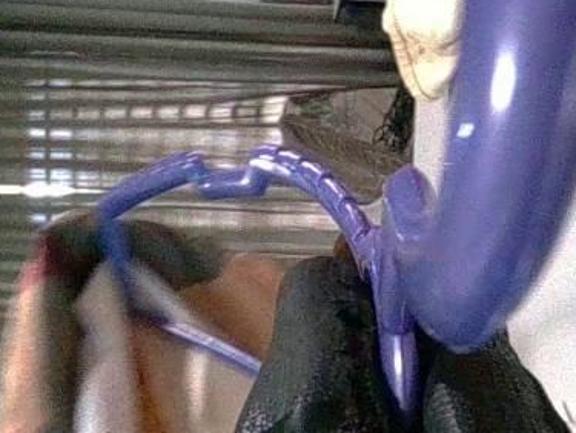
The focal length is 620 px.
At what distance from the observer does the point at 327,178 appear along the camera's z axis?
10.7 centimetres

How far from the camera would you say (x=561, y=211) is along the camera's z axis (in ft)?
0.172

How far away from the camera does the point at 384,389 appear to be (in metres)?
0.067

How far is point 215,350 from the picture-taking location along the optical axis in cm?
14.0

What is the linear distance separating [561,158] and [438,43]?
45.9cm

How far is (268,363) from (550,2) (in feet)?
0.149

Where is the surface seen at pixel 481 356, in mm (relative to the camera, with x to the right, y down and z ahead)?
(21, 15, 66)

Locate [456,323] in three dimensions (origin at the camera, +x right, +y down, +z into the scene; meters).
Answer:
(0.016, 0.010, 0.059)

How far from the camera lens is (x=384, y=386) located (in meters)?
0.067

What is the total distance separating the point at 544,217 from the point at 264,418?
3.3 cm

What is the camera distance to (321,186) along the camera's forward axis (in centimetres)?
10.5

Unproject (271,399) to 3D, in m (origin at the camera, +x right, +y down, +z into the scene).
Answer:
(-0.002, 0.019, 0.064)

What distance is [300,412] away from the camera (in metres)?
0.061

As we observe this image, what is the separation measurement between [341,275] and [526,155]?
0.109ft

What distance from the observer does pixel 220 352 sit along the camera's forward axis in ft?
0.457

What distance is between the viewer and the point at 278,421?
0.201ft
